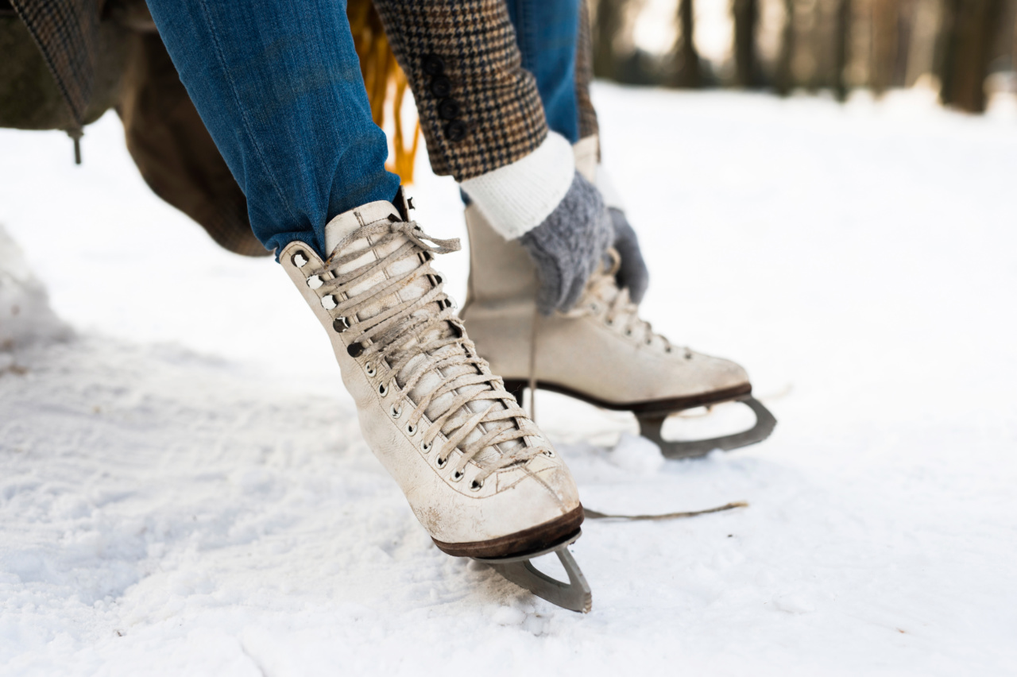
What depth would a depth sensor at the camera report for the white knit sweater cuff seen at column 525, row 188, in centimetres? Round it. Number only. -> 73
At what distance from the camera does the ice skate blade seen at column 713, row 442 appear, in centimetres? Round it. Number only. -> 84
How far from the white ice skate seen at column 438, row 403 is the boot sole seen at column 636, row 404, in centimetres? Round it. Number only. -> 28
